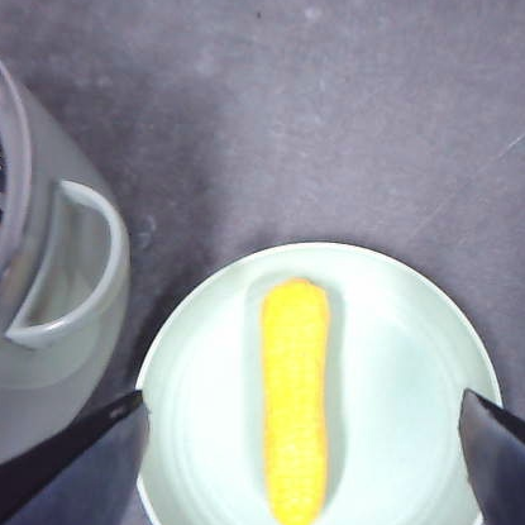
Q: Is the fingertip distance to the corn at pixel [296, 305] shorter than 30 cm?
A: Yes.
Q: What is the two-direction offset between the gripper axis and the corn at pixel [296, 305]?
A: 0.4 cm left, 4.6 cm down.
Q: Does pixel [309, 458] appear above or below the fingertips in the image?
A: Below.
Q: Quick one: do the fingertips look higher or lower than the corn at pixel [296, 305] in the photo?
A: Lower.
